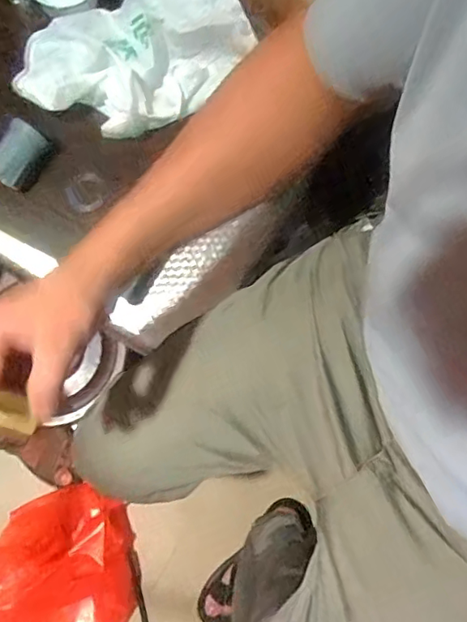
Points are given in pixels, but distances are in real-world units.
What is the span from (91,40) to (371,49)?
35.7 centimetres

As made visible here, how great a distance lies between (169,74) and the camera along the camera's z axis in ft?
2.061

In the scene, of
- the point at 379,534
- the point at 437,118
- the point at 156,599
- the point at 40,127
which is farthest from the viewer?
the point at 156,599

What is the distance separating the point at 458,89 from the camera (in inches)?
11.63

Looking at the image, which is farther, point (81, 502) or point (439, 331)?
point (81, 502)

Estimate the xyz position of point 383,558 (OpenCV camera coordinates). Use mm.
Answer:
(144, 240, 545)

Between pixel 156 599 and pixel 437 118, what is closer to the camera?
pixel 437 118

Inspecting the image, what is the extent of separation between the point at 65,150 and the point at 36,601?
0.695 meters

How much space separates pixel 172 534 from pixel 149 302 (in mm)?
536

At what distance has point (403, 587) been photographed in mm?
540

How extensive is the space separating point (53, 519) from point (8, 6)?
2.562 ft

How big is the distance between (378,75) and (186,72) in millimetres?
323

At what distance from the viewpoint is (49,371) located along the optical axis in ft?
1.231

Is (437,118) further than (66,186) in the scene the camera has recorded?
No

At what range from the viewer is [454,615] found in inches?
21.01

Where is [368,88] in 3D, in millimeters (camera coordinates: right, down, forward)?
(90, -150, 382)

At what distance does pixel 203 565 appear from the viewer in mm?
1005

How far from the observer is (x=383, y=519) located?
0.549 metres

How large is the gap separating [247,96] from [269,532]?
2.463 feet

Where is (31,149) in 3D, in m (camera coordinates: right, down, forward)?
(-0.225, -0.179, 0.602)

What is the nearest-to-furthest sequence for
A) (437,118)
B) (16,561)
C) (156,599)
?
(437,118)
(16,561)
(156,599)

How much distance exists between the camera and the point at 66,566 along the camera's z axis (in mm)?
892

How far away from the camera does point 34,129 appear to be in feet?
1.974
